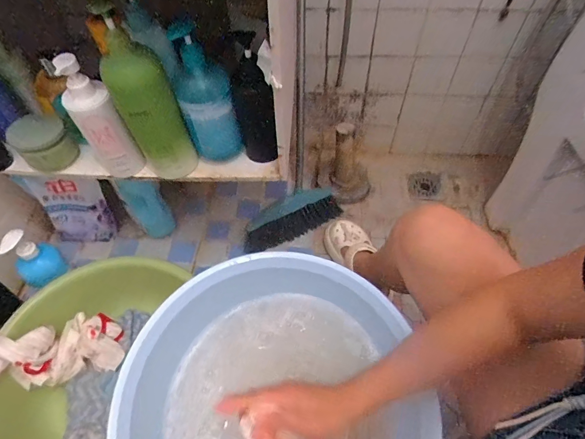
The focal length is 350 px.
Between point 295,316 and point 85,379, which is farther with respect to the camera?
point 85,379

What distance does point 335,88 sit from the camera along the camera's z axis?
96.3 centimetres

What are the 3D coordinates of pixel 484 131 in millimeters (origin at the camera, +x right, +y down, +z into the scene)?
(617, -282, 1131)

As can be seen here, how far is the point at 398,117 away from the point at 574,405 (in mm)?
847

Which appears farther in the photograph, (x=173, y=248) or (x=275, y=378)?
(x=173, y=248)

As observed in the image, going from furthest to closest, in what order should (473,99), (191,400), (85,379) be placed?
(473,99) → (85,379) → (191,400)

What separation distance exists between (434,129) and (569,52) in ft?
1.266

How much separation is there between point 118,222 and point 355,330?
66.6cm

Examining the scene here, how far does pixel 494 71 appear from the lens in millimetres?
1006

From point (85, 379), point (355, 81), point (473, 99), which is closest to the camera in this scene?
point (85, 379)

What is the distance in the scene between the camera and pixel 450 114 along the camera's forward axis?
1.085 meters

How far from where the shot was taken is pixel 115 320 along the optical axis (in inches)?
29.43

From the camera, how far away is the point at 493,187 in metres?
1.038

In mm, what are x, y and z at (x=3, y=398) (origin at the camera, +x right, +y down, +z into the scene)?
(-523, 325, 637)

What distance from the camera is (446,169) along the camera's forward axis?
3.975ft

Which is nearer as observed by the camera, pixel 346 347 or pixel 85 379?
pixel 346 347

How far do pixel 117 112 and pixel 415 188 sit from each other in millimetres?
858

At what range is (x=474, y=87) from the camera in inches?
39.93

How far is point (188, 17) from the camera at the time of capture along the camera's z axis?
44.5 centimetres

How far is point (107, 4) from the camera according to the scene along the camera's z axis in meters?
0.421

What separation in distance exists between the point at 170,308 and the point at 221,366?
121 mm

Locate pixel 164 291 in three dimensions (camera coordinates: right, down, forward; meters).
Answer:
(-0.280, 0.157, 0.767)

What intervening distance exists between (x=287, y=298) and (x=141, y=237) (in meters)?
0.532
